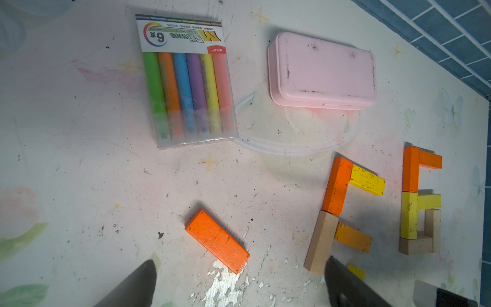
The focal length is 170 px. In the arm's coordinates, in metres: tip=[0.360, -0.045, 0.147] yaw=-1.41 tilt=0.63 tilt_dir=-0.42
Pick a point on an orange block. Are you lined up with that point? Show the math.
Orange block: at (203, 228)
Where the gripper would land if lowered vertically: (203, 213)
Error right in the picture ≈ 0.000 m
Error up in the picture ≈ -0.016 m
Picture right, in the arm's axes = (cos(yaw), sin(yaw)) = (cos(-1.41), sin(-1.41)) = (0.160, -0.987)
Picture up, in the arm's axes = (-sin(yaw), cos(yaw)) = (0.987, 0.160)
Move = error right × picture right + error up × picture up = 0.000 × (0.160, -0.987) + (-0.016) × (0.987, 0.160) = (-0.016, -0.003) m
New position = tip + move = (0.360, -0.045) + (-0.016, -0.003) = (0.344, -0.048) m
Distance to move = √((-0.016)² + (-0.003)²) = 0.016 m
Lined up (within 0.02 m)? 0.016 < 0.02, so yes
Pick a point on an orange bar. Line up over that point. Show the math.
Orange bar: at (411, 151)
Where the gripper would land if lowered vertically: (203, 213)
Error right in the picture ≈ 0.427 m
Error up in the picture ≈ 0.084 m
Picture right, in the arm's axes = (cos(yaw), sin(yaw)) = (cos(-1.41), sin(-1.41)) = (0.160, -0.987)
Picture up, in the arm's axes = (-sin(yaw), cos(yaw)) = (0.987, 0.160)
Move = error right × picture right + error up × picture up = 0.427 × (0.160, -0.987) + 0.084 × (0.987, 0.160) = (0.151, -0.408) m
New position = tip + move = (0.360, -0.045) + (0.151, -0.408) = (0.511, -0.453) m
Distance to move = √(0.151² + (-0.408)²) = 0.435 m
Lined up before the move (within 0.02 m)? 0.435 ≥ 0.02, so no
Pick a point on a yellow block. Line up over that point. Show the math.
Yellow block: at (364, 179)
Where the gripper would land if lowered vertically: (203, 213)
Error right in the picture ≈ 0.280 m
Error up in the picture ≈ 0.033 m
Picture right, in the arm's axes = (cos(yaw), sin(yaw)) = (cos(-1.41), sin(-1.41)) = (0.160, -0.987)
Picture up, in the arm's axes = (-sin(yaw), cos(yaw)) = (0.987, 0.160)
Move = error right × picture right + error up × picture up = 0.280 × (0.160, -0.987) + 0.033 × (0.987, 0.160) = (0.077, -0.271) m
New position = tip + move = (0.360, -0.045) + (0.077, -0.271) = (0.437, -0.316) m
Distance to move = √(0.077² + (-0.271)²) = 0.282 m
Lined up before the move (within 0.02 m)? 0.282 ≥ 0.02, so no
